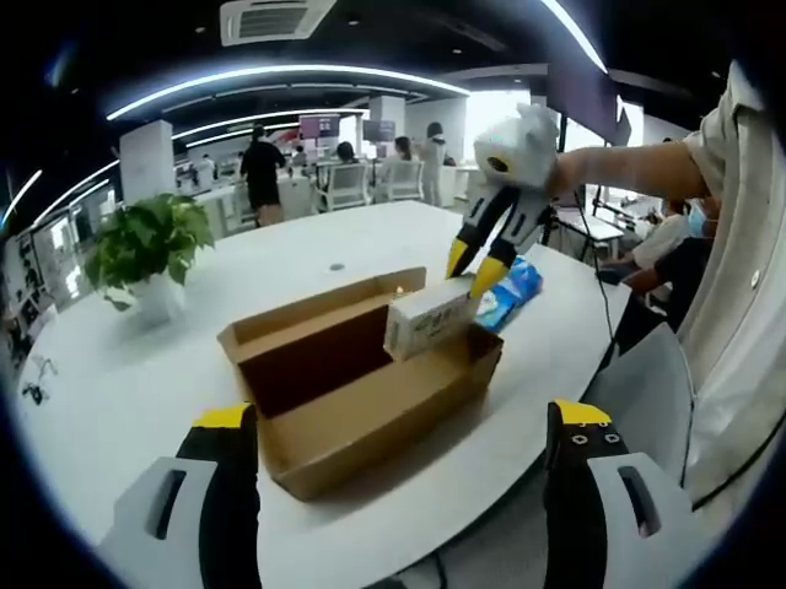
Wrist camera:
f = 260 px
Input: Compute the depth of the box near 430,315 in camera coordinates. Answer in a sentence.
Output: The camera sees the box near 430,315 at a depth of 9.2 inches.
Input: Guess the length of the box near 430,315. Answer in a sentence.
Output: The object referred to as the box near 430,315 is roughly 3.8 inches long.
